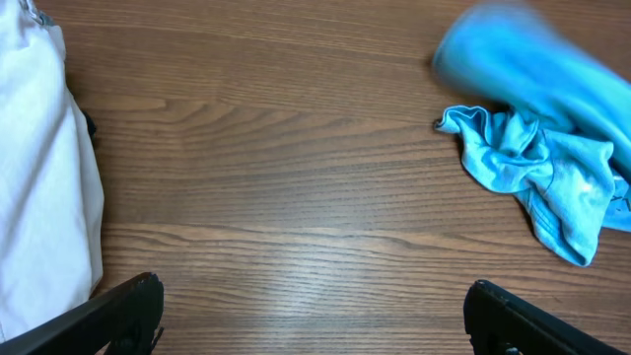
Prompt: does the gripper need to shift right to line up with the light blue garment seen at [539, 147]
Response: yes

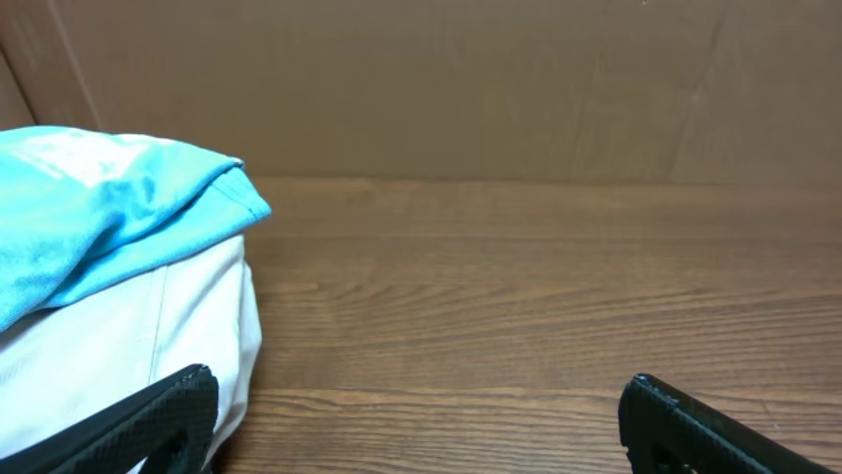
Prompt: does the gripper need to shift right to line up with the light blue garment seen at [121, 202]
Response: no

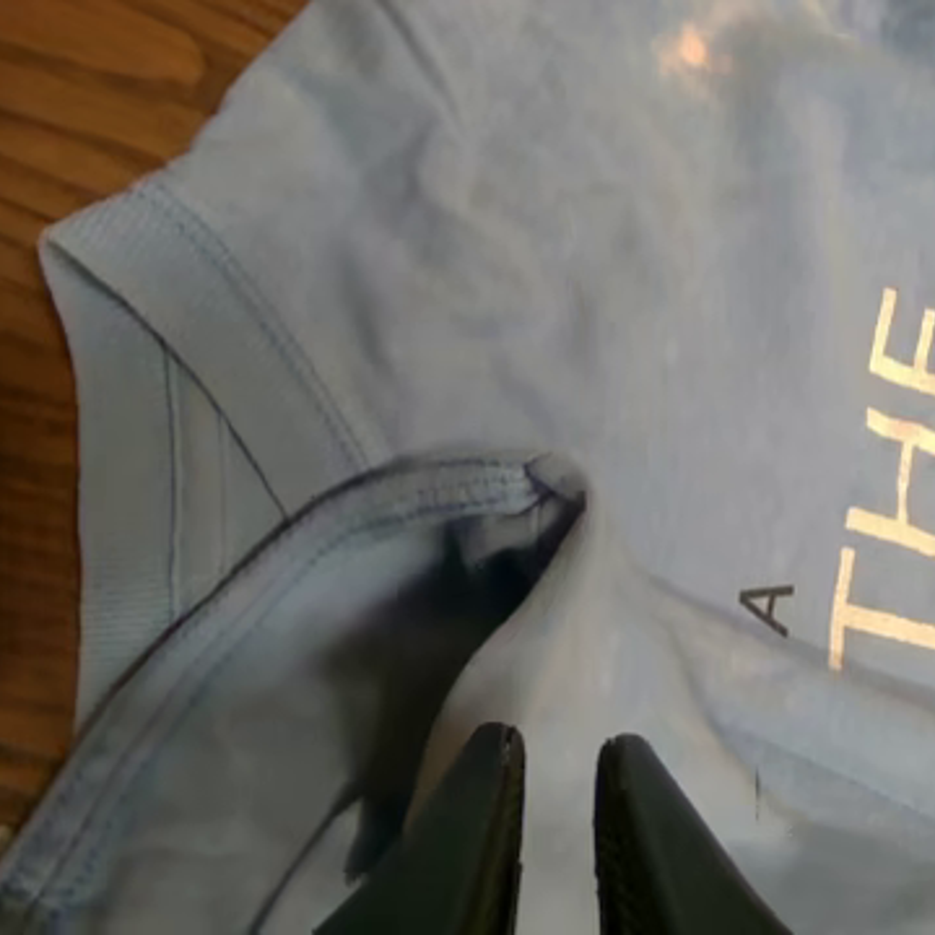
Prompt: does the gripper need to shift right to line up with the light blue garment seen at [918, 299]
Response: yes

